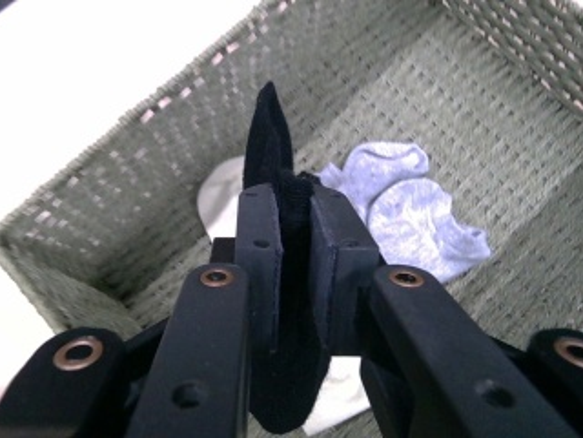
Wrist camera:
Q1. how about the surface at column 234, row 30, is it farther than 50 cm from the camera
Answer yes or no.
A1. No

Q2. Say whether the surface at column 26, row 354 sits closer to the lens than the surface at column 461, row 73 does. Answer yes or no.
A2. Yes

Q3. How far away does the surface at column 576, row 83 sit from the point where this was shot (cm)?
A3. Around 32.2 cm

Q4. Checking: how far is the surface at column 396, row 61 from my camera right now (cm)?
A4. Around 35.0 cm

